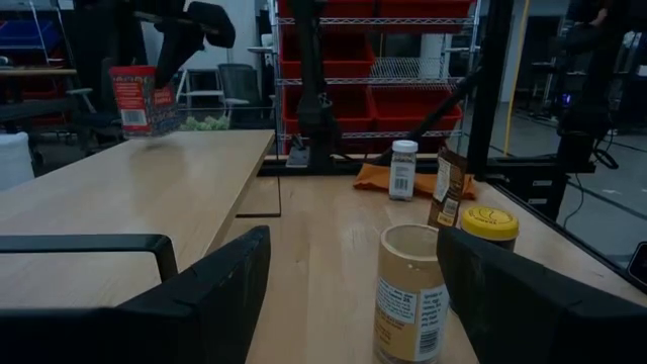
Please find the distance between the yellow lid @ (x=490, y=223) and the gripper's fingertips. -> 230 millimeters
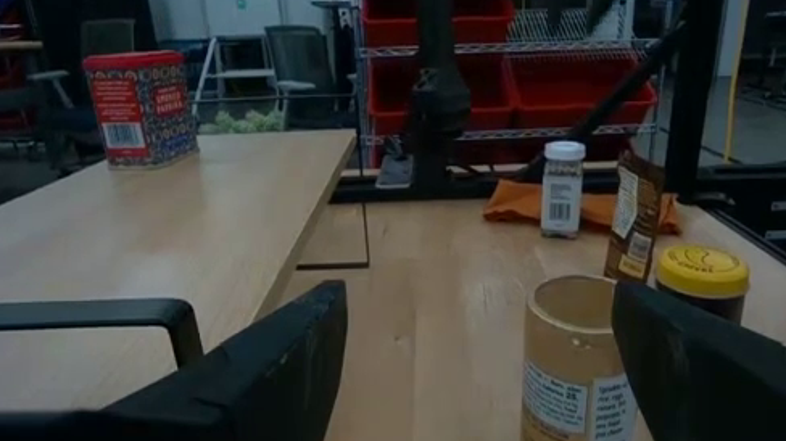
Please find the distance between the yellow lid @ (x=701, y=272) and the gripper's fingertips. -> 229 millimeters
